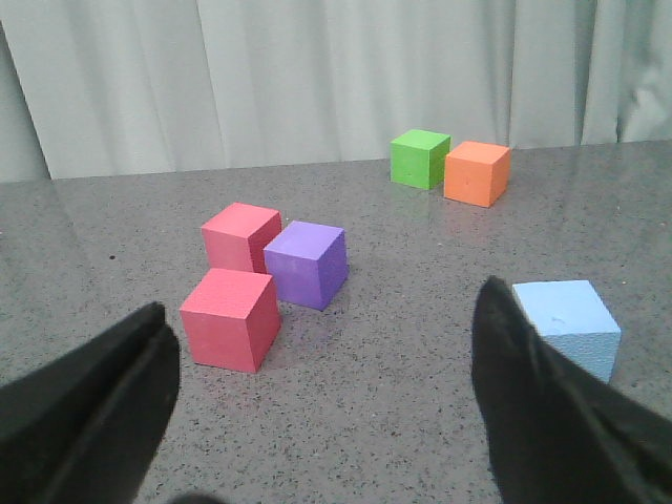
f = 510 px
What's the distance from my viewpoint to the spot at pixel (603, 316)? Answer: 37.9 centimeters
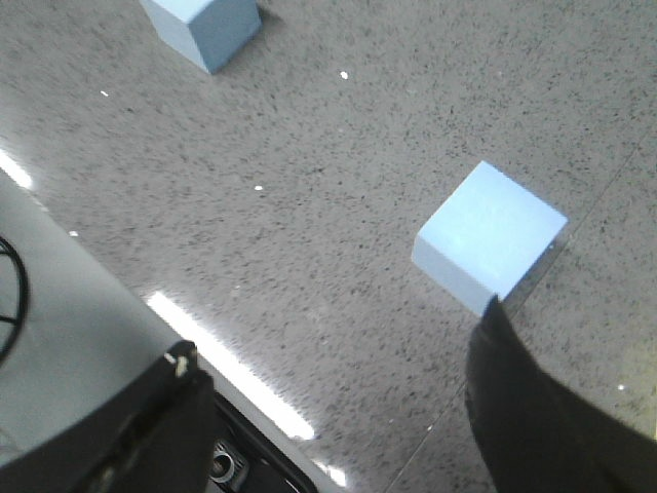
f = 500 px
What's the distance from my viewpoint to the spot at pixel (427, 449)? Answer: 30.3 centimeters
